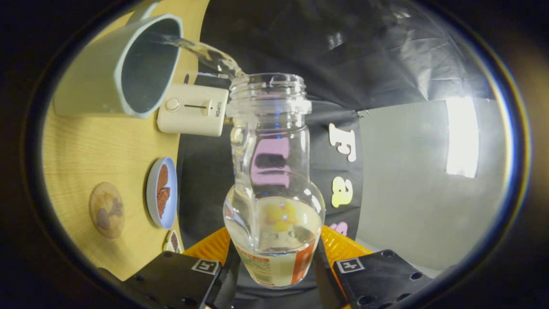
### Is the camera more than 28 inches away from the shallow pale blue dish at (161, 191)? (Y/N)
N

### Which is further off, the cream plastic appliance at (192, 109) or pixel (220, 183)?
Pixel (220, 183)

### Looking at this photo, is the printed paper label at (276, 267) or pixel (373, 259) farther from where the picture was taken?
The printed paper label at (276, 267)

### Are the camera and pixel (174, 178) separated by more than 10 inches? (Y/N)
Y

